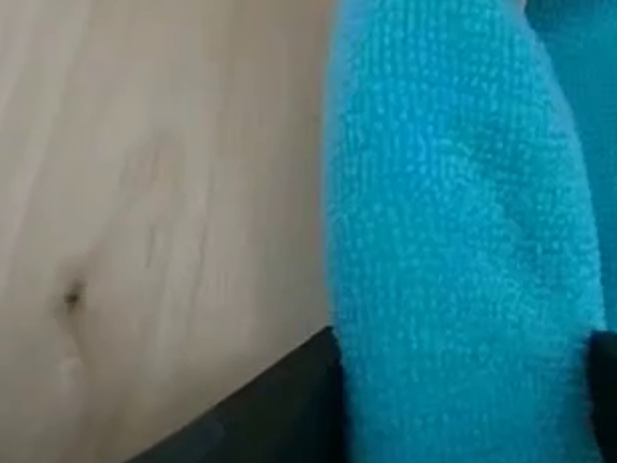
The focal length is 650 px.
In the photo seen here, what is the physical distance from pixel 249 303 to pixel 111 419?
2.7 centimetres

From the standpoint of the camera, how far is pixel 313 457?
86 mm

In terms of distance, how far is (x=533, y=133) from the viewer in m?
0.10

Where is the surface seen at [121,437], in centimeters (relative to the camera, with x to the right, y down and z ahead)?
(-2.7, 3.0, 9.7)

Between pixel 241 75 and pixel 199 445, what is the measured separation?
6.8 centimetres

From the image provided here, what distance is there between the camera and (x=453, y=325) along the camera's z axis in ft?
0.29

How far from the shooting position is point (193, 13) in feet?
0.38

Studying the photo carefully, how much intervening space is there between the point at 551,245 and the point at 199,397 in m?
0.06

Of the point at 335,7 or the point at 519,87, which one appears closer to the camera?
the point at 519,87

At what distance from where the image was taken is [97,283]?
0.10 meters

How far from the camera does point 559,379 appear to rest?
0.09 m

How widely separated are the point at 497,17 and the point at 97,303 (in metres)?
0.07

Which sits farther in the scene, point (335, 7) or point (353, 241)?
point (335, 7)

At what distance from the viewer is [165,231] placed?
106mm

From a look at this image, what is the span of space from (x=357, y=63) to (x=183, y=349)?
51 mm

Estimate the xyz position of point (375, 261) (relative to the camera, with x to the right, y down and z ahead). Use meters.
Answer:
(0.010, 0.004, 0.091)

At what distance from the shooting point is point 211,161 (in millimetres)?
111

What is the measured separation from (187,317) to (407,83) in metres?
0.05

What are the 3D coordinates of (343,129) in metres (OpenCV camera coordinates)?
(0.005, -0.015, 0.095)

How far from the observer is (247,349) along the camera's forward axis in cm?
10.6
